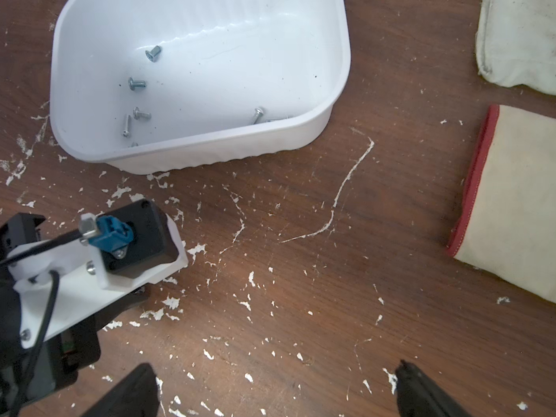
the white rectangular plastic storage box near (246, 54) L-R distance from jaws = Left: 1.2 inches
approach-axis distance from the gripper tips to the white rectangular plastic storage box = 10.0 inches
